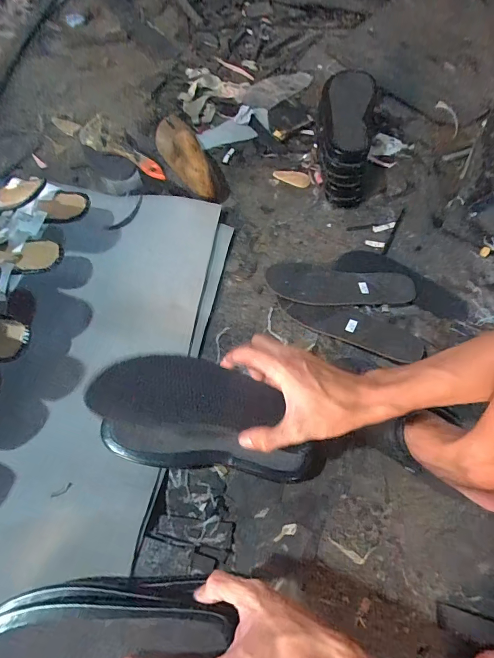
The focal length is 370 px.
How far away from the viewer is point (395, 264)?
0.654m

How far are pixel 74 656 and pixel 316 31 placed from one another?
4.209 ft

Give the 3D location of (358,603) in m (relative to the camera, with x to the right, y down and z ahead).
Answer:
(0.130, 0.319, 0.435)

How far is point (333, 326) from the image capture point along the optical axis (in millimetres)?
570

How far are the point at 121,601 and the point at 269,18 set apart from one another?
1285 millimetres

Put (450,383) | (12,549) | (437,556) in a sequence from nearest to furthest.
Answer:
(450,383) < (12,549) < (437,556)

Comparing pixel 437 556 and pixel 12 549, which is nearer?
pixel 12 549

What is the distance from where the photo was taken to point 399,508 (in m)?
0.480

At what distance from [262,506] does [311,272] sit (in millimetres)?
372

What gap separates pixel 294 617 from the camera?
30.5cm

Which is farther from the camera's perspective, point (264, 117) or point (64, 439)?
point (264, 117)

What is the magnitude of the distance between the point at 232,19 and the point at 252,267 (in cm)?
82.4

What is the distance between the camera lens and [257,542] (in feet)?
1.475

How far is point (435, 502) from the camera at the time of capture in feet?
1.589

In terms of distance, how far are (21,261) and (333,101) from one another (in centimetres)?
65.0

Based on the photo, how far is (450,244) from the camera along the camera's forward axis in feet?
2.217

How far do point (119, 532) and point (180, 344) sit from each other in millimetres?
260

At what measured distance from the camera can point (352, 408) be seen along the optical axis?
36.6 centimetres

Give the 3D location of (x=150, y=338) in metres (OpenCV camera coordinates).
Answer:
(-0.149, 0.014, 0.580)

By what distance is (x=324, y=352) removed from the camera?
0.559 meters

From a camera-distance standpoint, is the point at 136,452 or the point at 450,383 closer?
the point at 450,383

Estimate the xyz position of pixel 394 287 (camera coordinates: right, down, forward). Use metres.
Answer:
(0.246, -0.069, 0.627)

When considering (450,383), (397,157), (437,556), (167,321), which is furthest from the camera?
(397,157)
